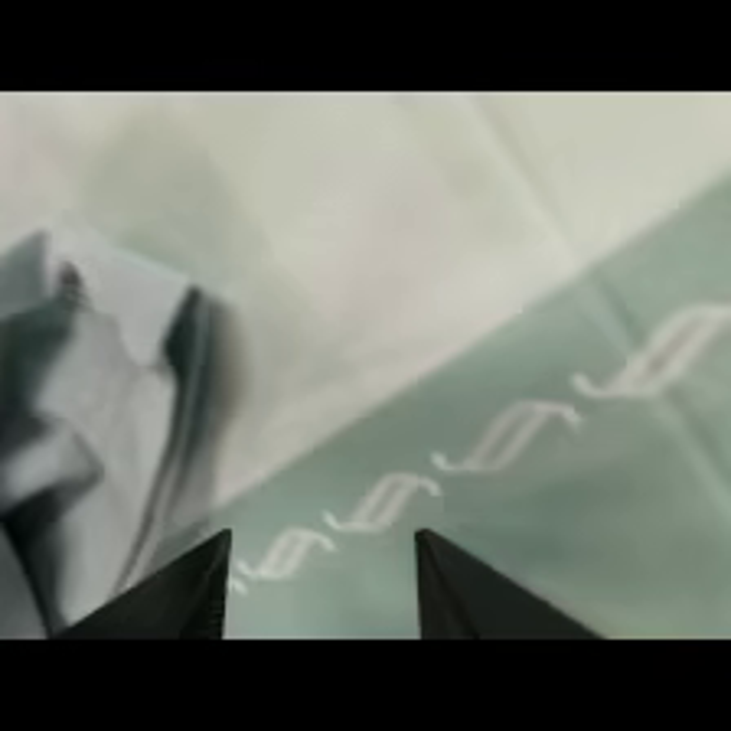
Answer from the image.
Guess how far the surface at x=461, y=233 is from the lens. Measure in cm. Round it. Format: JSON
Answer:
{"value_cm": 15}
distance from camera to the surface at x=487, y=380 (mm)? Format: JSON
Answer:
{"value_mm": 164}
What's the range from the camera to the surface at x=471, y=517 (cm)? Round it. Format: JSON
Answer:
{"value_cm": 18}
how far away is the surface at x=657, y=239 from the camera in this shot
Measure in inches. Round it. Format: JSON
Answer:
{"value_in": 5}
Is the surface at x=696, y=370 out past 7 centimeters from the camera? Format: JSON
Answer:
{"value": true}
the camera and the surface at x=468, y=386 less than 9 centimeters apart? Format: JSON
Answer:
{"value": false}
